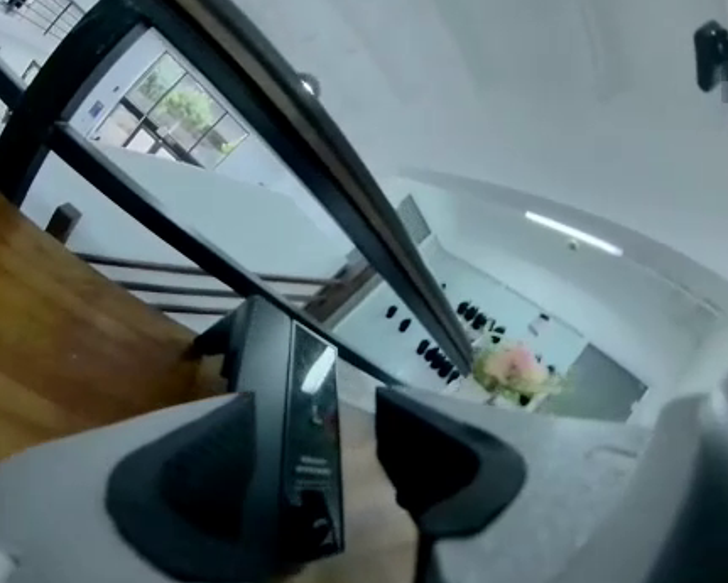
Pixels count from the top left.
estimated depth of point [217, 181]:
156 cm
point [448, 235] distance from lens:
439 cm
more remote of point [117, 340] and point [348, 448]:
point [348, 448]
larger camera distance point [132, 404] or point [309, 59]:
point [309, 59]
point [401, 198] depth:
395 cm
